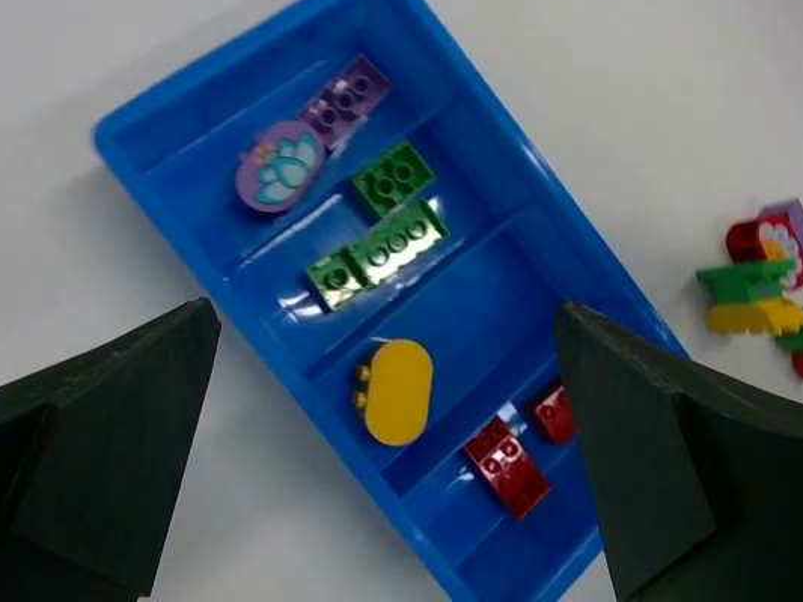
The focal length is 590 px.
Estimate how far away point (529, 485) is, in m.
0.39
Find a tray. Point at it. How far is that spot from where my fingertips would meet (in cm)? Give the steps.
Where the fingertips would meet: at (382, 315), depth: about 14.9 cm
Tray: at (525, 286), depth: about 42.7 cm
Forward = object depth - fingertip depth = 42.7 - 14.9 = 27.8 cm
Right of the fingertips: about 9.0 cm
Down from the fingertips: about 1.4 cm
Total distance = sqrt(forward^2 + right^2 + down^2) = sqrt(27.8^2 + 9.0^2 + 1.4^2) = 29.3 cm
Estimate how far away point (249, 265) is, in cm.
37.7
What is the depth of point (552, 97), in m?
0.46
